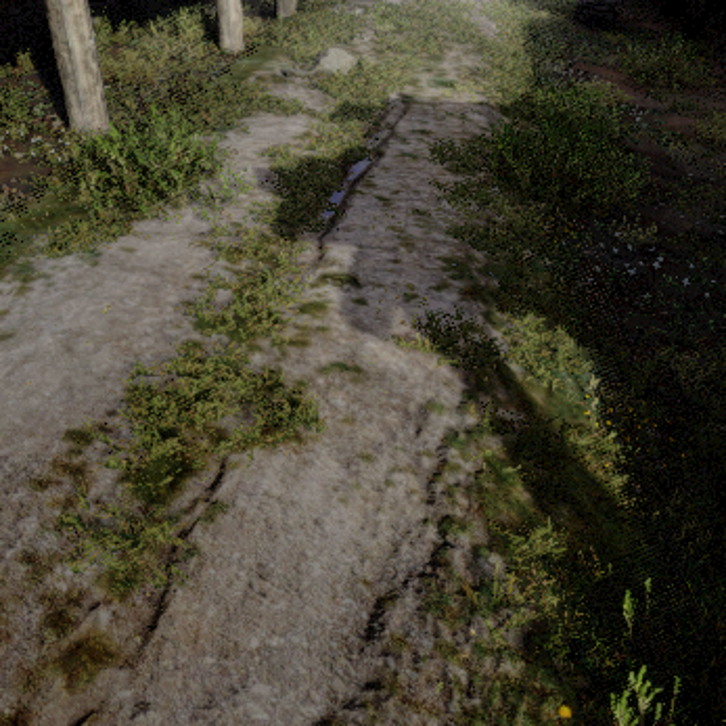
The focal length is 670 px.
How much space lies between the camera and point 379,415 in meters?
4.22

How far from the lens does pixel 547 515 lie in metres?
3.80

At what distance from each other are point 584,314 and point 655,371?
2.58ft

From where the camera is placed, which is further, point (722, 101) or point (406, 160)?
point (722, 101)

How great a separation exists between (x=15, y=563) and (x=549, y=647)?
2.48 metres

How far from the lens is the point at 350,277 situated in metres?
5.47

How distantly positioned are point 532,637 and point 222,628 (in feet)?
4.65

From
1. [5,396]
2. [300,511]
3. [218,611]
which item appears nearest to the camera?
[218,611]

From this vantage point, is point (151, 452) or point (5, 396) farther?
point (5, 396)

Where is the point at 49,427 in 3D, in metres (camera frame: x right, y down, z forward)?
(-1.74, 0.34, 3.88)

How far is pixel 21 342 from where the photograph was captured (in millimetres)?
4380

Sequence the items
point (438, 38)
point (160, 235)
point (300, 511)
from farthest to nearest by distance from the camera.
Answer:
1. point (438, 38)
2. point (160, 235)
3. point (300, 511)

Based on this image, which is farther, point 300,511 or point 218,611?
point 300,511

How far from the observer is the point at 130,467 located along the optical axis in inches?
148

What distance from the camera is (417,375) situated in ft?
14.9

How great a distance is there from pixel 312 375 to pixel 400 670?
6.43 ft

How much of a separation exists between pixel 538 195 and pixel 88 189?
451 cm

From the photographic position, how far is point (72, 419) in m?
3.95

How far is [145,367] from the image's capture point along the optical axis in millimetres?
4290

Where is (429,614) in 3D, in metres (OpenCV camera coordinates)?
(0.32, 1.13, 3.24)

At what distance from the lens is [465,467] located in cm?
396

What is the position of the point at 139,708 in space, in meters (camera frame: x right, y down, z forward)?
(-0.87, 1.33, 2.87)

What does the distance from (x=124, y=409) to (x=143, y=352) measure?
25.0 inches
